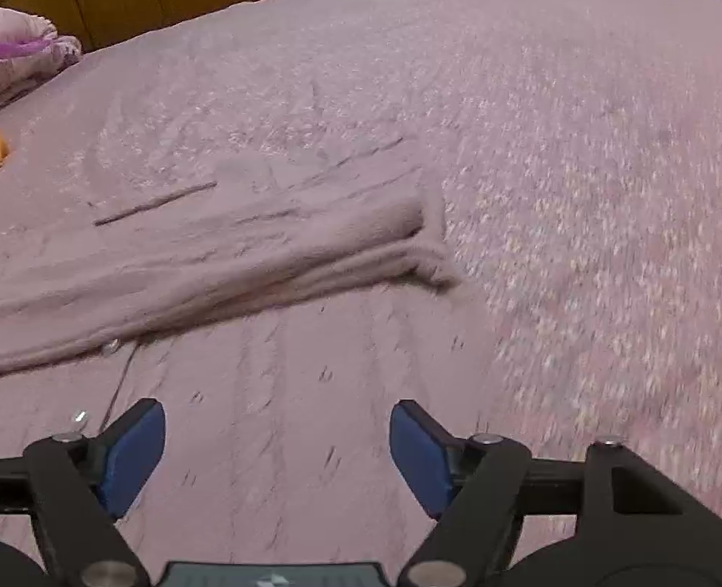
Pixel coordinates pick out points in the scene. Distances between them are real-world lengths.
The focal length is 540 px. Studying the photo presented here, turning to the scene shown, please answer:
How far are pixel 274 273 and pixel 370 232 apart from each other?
7.4cm

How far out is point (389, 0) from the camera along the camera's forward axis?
3.626 ft

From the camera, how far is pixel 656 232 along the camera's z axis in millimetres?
361

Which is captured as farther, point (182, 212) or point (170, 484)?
point (182, 212)

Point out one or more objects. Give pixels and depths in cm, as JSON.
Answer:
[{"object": "pink sweater", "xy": [203, 255], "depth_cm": 42.0}, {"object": "bed", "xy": [610, 152], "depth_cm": 45.0}]

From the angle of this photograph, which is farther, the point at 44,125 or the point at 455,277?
the point at 44,125

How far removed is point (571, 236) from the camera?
1.235ft

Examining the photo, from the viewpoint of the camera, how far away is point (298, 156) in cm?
54.2

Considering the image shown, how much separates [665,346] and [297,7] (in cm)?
126.0

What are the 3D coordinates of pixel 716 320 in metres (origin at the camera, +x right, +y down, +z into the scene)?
(0.216, 0.017, 0.283)

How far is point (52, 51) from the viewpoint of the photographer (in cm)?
133.9

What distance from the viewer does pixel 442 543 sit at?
6.5 centimetres

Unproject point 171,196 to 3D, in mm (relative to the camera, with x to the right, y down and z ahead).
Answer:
(-192, -100, 535)

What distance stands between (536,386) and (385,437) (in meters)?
0.086

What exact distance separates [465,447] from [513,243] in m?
0.306

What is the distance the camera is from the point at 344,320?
0.346 meters

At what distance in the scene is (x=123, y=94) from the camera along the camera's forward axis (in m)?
0.925

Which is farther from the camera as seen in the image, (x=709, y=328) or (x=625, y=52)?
(x=625, y=52)
